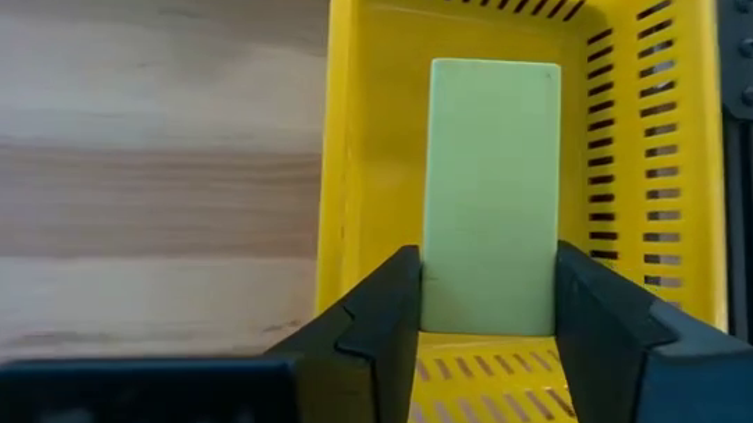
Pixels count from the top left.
**Before I go further, how long is the green block? A rough figure will do. Say it as you would aloud.**
six centimetres

**How wide should I open the fingers to get around the green block? A rough figure will do. Say it as you would aloud.**
three centimetres

**Of the green block and the yellow tray, which sits deeper in the scene?**
the yellow tray

